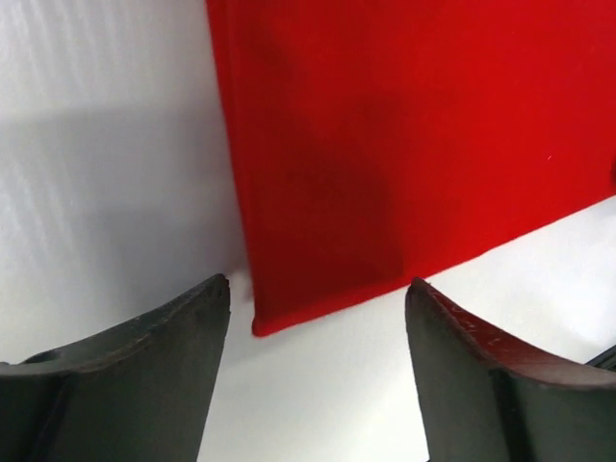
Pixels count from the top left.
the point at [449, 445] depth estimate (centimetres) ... 8.8
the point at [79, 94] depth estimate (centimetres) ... 10.6
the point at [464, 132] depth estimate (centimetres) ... 16.8
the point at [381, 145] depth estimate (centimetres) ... 15.2
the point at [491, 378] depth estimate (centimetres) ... 6.5
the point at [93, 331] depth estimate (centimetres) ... 13.6
